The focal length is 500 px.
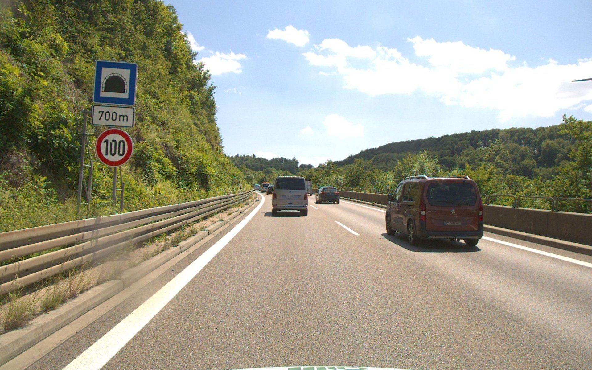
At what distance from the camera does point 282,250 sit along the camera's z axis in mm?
11835

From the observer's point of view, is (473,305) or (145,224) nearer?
(473,305)

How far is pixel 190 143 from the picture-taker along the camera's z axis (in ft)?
113

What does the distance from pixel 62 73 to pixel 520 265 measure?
16397 millimetres

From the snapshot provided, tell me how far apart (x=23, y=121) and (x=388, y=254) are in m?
9.40

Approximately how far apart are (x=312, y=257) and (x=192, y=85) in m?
66.5

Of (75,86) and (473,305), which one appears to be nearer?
(473,305)

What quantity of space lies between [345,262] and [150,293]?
431cm

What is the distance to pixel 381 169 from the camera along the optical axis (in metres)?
72.3

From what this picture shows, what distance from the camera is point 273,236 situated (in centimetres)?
1499

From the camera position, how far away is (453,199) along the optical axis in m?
12.3

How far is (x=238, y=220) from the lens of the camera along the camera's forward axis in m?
21.2

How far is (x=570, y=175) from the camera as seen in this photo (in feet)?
86.3

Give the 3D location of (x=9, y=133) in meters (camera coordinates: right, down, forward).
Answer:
(-7.18, -1.14, 12.29)

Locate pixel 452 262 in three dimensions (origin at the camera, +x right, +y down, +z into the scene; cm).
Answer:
(312, 157, 1023)

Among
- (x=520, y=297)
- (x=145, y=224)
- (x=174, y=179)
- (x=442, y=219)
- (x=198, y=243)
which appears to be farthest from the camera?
(x=174, y=179)

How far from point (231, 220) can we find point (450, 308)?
15616 mm

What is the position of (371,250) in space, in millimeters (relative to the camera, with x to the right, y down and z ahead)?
(1716, 1584, 12124)

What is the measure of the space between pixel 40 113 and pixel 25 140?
79 cm

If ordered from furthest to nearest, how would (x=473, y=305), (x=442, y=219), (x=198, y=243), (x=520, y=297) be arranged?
(x=198, y=243)
(x=442, y=219)
(x=520, y=297)
(x=473, y=305)

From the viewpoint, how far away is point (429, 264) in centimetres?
997

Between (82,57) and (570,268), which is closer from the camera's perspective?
(570,268)

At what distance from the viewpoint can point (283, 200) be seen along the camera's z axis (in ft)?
80.9
